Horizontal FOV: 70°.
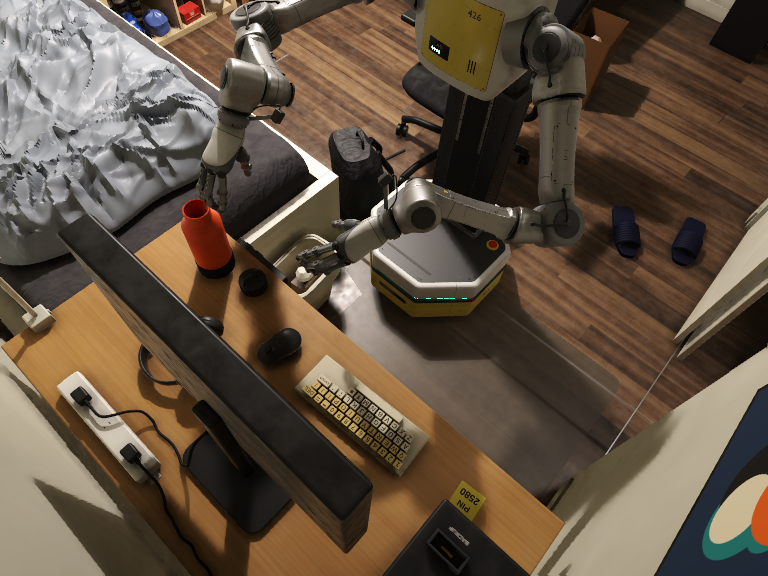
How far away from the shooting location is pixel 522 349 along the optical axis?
2.17m

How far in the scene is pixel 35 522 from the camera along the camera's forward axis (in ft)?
2.15

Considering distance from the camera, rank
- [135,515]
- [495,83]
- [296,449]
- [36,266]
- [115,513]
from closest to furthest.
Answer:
[296,449] < [115,513] < [135,515] < [495,83] < [36,266]

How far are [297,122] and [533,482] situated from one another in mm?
1989

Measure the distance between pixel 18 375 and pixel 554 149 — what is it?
1.40 meters

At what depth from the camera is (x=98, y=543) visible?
81.0 centimetres

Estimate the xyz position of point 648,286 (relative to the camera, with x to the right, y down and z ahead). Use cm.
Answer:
(113.5, -0.6, 235.8)

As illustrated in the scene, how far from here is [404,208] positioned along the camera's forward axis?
3.552 feet

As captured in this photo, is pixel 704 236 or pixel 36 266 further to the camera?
pixel 704 236

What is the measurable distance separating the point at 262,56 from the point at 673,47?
2997 millimetres

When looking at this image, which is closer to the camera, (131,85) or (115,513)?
(115,513)

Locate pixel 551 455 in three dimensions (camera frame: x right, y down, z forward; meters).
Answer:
(0.598, 0.598, 1.962)

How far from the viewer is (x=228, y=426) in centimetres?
88.6

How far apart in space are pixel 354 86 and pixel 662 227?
1.70 meters

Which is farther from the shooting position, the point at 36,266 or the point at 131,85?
the point at 131,85

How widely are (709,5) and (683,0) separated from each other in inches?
6.25

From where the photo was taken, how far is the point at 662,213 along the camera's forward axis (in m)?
2.58

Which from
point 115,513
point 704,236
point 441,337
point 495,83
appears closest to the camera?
point 115,513

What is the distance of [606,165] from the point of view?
2720 millimetres

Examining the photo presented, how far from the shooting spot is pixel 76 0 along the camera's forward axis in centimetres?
214.9

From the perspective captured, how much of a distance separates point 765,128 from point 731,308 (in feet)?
5.24

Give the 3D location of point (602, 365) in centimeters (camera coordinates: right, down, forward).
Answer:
(85.6, 30.4, 215.4)

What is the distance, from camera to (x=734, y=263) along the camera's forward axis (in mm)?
2202
